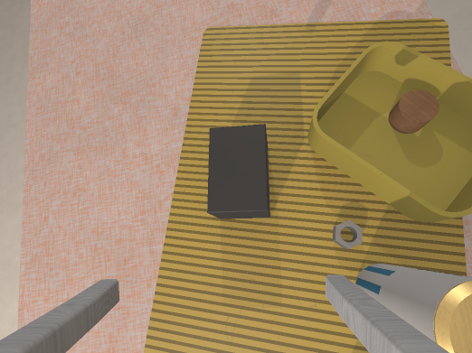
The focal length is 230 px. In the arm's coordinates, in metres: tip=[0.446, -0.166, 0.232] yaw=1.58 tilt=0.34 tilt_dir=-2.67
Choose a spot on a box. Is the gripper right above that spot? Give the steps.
Box: pixel (239, 172)
Spot straight below the gripper: (253, 266)
Error right in the picture ≈ -0.006 m
Error up in the picture ≈ 0.093 m
Picture right, in the arm's axes = (cos(yaw), sin(yaw)) = (cos(1.58), sin(1.58)) = (-0.009, 1.000)
Picture up, in the arm's axes = (-sin(yaw), cos(yaw)) = (-1.000, -0.009)
Move = error right × picture right + error up × picture up = -0.006 × (-0.009, 1.000) + 0.093 × (-1.000, -0.009) = (-0.093, -0.007) m
Target = tip + move = (0.446, -0.166) + (-0.093, -0.007) = (0.353, -0.173) m
Distance to move = √((-0.093)² + (-0.007)²) = 0.093 m
Lined up (within 0.02 m)? 0.093 ≥ 0.02, so no
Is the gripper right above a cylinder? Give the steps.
Cylinder: pixel (413, 111)
Spot straight below the gripper: (253, 266)
Error right in the picture ≈ 0.174 m
Error up in the picture ≈ 0.155 m
Picture right, in the arm's axes = (cos(yaw), sin(yaw)) = (cos(1.58), sin(1.58)) = (-0.009, 1.000)
Picture up, in the arm's axes = (-sin(yaw), cos(yaw)) = (-1.000, -0.009)
Move = error right × picture right + error up × picture up = 0.174 × (-0.009, 1.000) + 0.155 × (-1.000, -0.009) = (-0.157, 0.173) m
Target = tip + move = (0.446, -0.166) + (-0.157, 0.173) = (0.289, 0.007) m
Distance to move = √((-0.157)² + 0.173²) = 0.234 m
Lined up (within 0.02 m)? 0.234 ≥ 0.02, so no
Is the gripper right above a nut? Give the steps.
Nut: pixel (354, 231)
Spot straight below the gripper: (253, 266)
Error right in the picture ≈ 0.108 m
Error up in the picture ≈ 0.035 m
Picture right, in the arm's axes = (cos(yaw), sin(yaw)) = (cos(1.58), sin(1.58)) = (-0.009, 1.000)
Picture up, in the arm's axes = (-sin(yaw), cos(yaw)) = (-1.000, -0.009)
Move = error right × picture right + error up × picture up = 0.108 × (-0.009, 1.000) + 0.035 × (-1.000, -0.009) = (-0.036, 0.108) m
Target = tip + move = (0.446, -0.166) + (-0.036, 0.108) = (0.410, -0.058) m
Distance to move = √((-0.036)² + 0.108²) = 0.114 m
Lined up (within 0.02 m)? 0.114 ≥ 0.02, so no
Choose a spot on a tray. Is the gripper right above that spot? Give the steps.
Tray: pixel (429, 154)
Spot straight below the gripper: (253, 266)
Error right in the picture ≈ 0.196 m
Error up in the picture ≈ 0.116 m
Picture right, in the arm's axes = (cos(yaw), sin(yaw)) = (cos(1.58), sin(1.58)) = (-0.009, 1.000)
Picture up, in the arm's axes = (-sin(yaw), cos(yaw)) = (-1.000, -0.009)
Move = error right × picture right + error up × picture up = 0.196 × (-0.009, 1.000) + 0.116 × (-1.000, -0.009) = (-0.118, 0.195) m
Target = tip + move = (0.446, -0.166) + (-0.118, 0.195) = (0.328, 0.029) m
Distance to move = √((-0.118)² + 0.195²) = 0.228 m
Lined up (within 0.02 m)? 0.228 ≥ 0.02, so no
